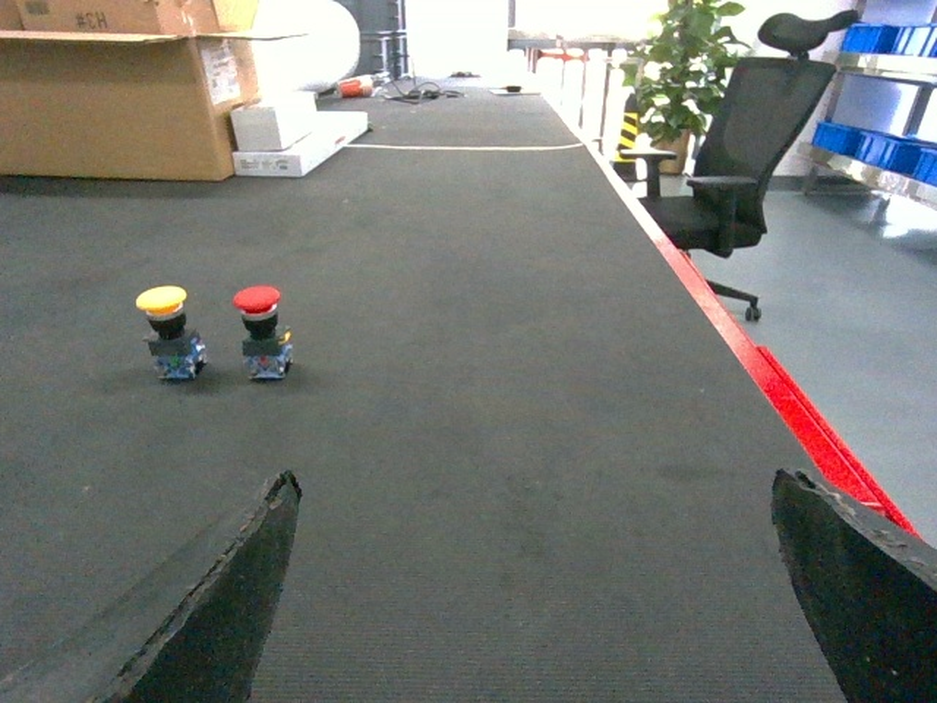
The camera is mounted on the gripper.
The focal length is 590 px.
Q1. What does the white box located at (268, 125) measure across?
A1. 9.7 centimetres

